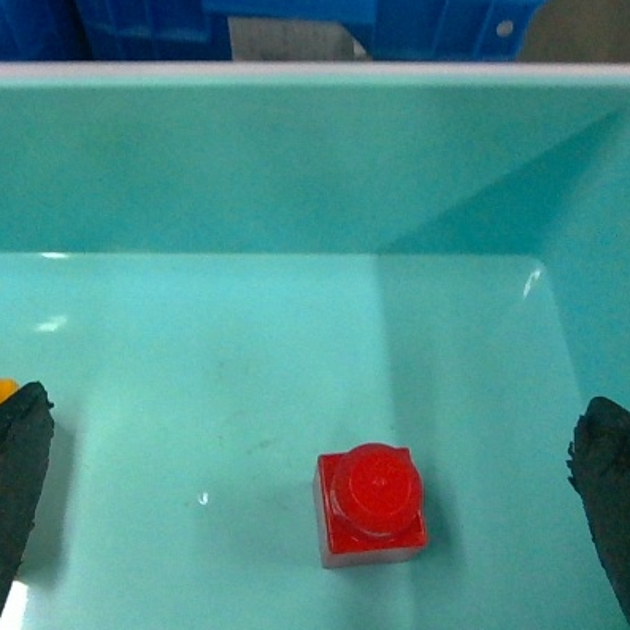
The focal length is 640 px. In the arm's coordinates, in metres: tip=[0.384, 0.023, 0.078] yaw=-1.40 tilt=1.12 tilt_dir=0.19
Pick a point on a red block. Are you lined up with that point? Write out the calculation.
Red block: at (372, 505)
Going straight down, the gripper lands at: (298, 567)
Offset right in the image ~ 0.020 m
Offset up in the image ~ 0.008 m
Image right, in the arm's axes = (cos(yaw), sin(yaw)) = (cos(-1.40), sin(-1.40)) = (0.170, -0.985)
Image up, in the arm's axes = (-sin(yaw), cos(yaw)) = (0.985, 0.170)
Move = offset right * image right + offset up * image up = 0.020 * (0.170, -0.985) + 0.008 * (0.985, 0.170) = (0.011, -0.018) m
New position = tip + move = (0.384, 0.023) + (0.011, -0.018) = (0.395, 0.005) m
Length of the move = sqrt(0.011**2 + (-0.018)**2) = 0.021 m
Lined up (within 0.02 m)? 0.021 >= 0.02, so no
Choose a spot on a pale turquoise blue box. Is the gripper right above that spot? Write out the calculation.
Pale turquoise blue box: at (215, 172)
Going straight down, the gripper lands at: (298, 567)
Offset right in the image ~ -0.031 m
Offset up in the image ~ 0.132 m
Image right, in the arm's axes = (cos(yaw), sin(yaw)) = (cos(-1.40), sin(-1.40)) = (0.170, -0.985)
Image up, in the arm's axes = (-sin(yaw), cos(yaw)) = (0.985, 0.170)
Move = offset right * image right + offset up * image up = -0.031 * (0.170, -0.985) + 0.132 * (0.985, 0.170) = (0.125, 0.053) m
New position = tip + move = (0.384, 0.023) + (0.125, 0.053) = (0.509, 0.076) m
Length of the move = sqrt(0.125**2 + 0.053**2) = 0.136 m
Lined up (within 0.02 m)? 0.136 >= 0.02, so no
